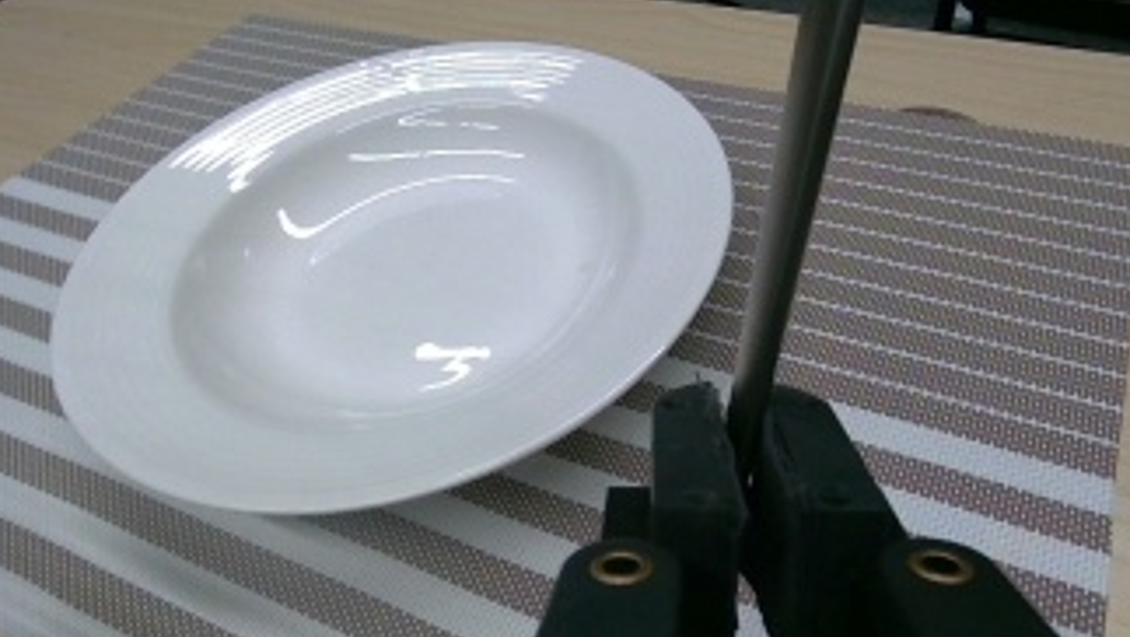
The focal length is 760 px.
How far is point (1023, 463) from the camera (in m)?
0.208
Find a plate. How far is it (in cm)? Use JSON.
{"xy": [393, 278], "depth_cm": 26.5}
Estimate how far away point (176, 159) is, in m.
0.273
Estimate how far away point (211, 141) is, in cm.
27.9
